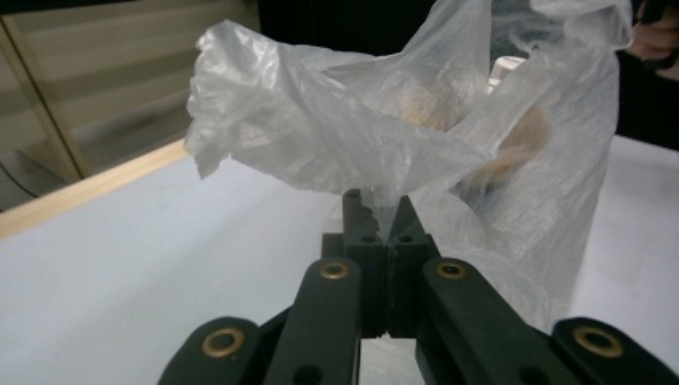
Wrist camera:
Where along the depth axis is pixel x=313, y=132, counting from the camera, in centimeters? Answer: 11.5 centimeters
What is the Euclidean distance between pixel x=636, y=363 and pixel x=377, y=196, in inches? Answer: 3.0 inches
